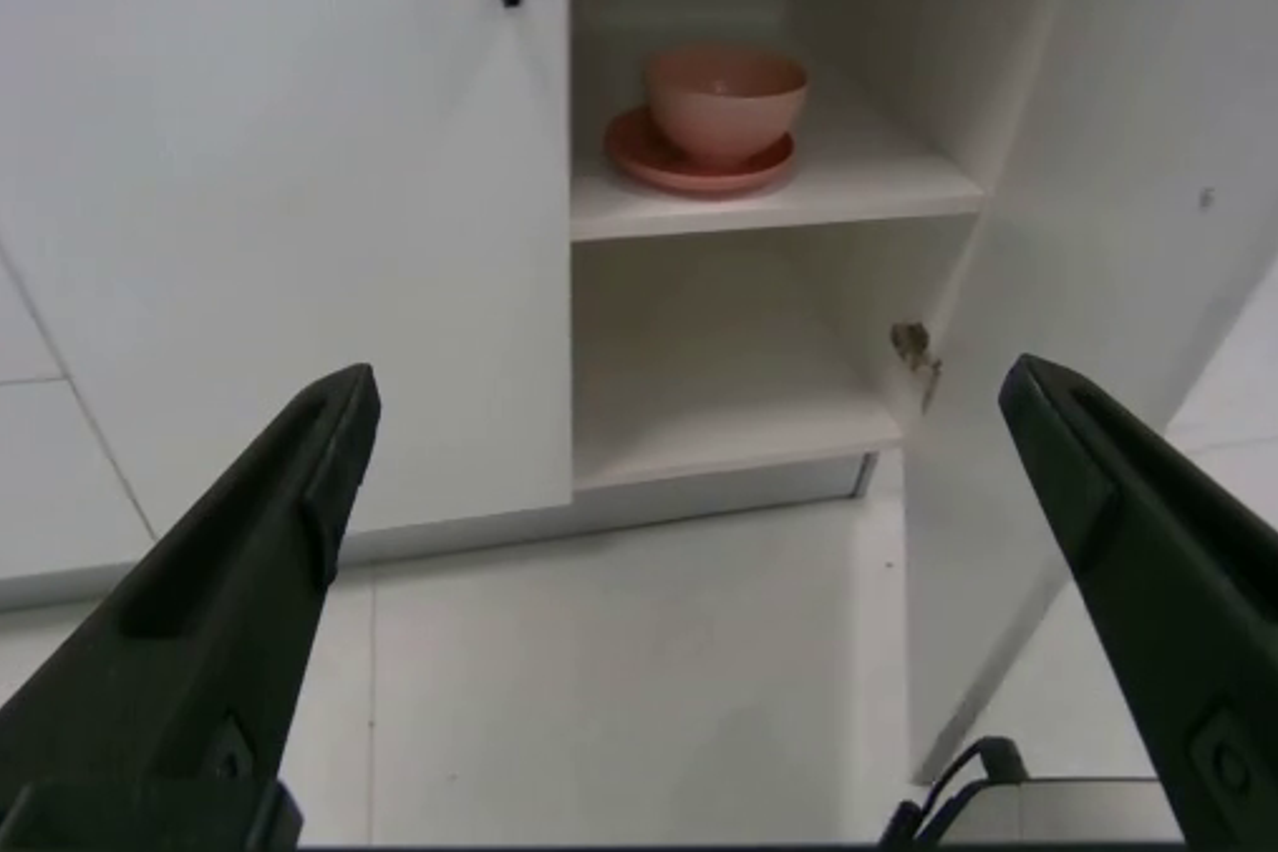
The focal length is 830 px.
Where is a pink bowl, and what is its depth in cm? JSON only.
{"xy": [709, 122], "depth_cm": 66.8}
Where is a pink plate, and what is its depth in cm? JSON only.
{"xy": [649, 160], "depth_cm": 69.0}
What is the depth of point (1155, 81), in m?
0.54
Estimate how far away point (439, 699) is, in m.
0.77
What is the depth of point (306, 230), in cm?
57.5
